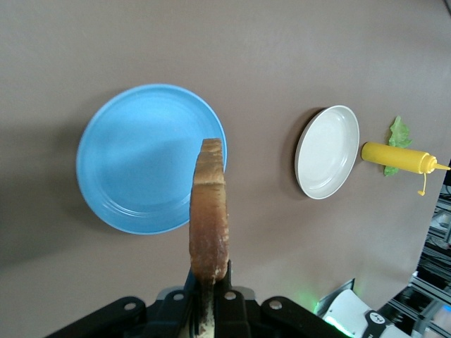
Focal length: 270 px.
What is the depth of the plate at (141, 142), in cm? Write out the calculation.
Physical span ≈ 19.6 cm
Opposite edges: (104, 221), (192, 93)
Span in pixels = √((192 − 104)² + (221 − 93)²) = 155 px
Depth = focal length × physical span ÷ span in pixels = 270 × 19.6 ÷ 155 = 34.1 cm
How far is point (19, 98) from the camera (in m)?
0.269
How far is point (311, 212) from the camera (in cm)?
62.3
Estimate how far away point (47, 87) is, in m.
0.279
